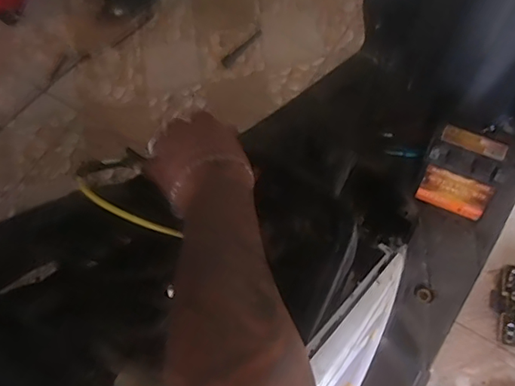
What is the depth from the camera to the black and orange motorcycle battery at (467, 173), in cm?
74.1
